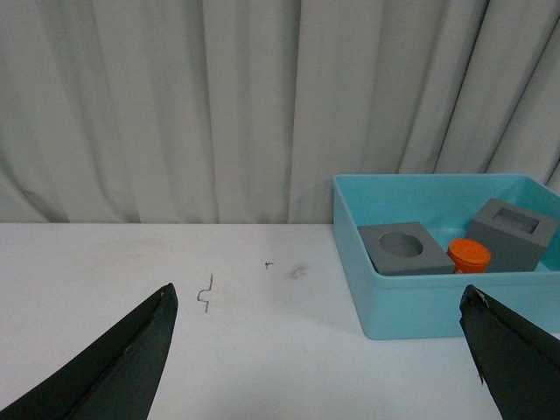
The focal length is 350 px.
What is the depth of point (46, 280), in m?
0.476
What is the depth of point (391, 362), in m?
0.373
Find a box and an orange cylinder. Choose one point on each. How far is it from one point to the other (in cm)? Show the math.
Box: pixel (397, 306), depth ~ 36.2 cm
Orange cylinder: pixel (469, 255), depth ~ 40.1 cm
Difference in the image plane ~ 10.8 cm
Depth difference = 40.1 - 36.2 = 3.9 cm
Straight-line distance = sqrt(difference in the image plane**2 + depth difference**2) = sqrt(10.8**2 + 3.9**2) = 11.5 cm
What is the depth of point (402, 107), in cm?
49.4
